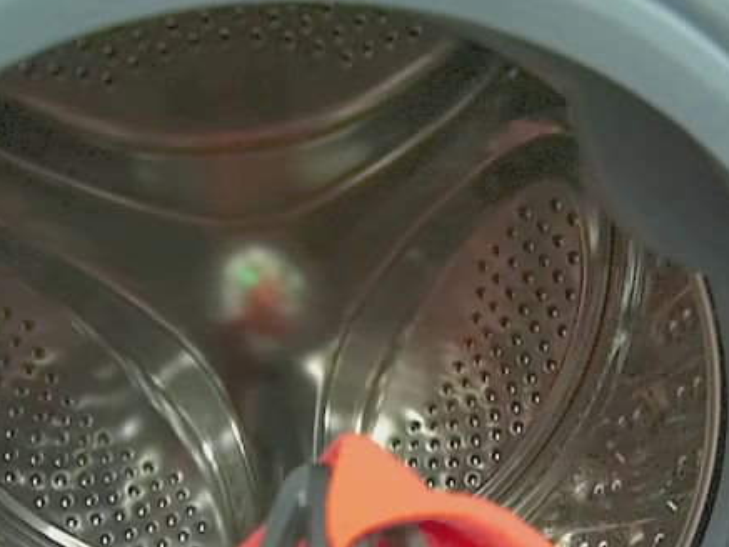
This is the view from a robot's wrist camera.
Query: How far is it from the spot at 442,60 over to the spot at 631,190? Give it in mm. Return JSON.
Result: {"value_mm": 242}
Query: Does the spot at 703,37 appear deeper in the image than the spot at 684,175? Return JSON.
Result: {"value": false}
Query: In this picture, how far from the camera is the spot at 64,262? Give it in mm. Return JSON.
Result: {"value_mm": 479}
